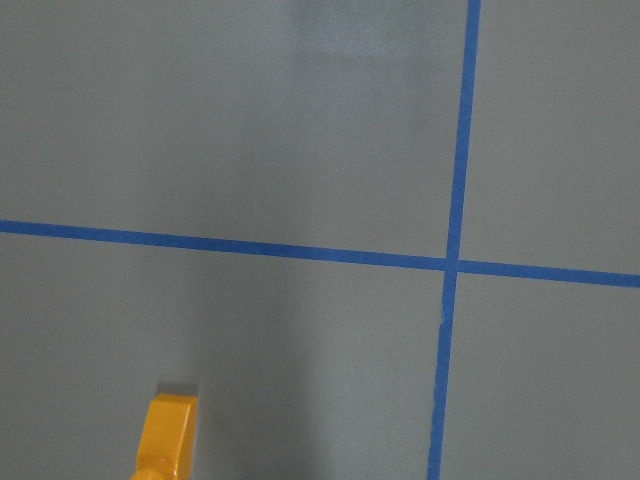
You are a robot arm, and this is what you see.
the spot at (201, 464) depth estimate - 0.37 m
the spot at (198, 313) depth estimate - 0.37 m
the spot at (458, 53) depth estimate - 0.36 m
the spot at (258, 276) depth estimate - 0.37 m
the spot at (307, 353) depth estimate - 0.37 m
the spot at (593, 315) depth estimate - 0.36 m
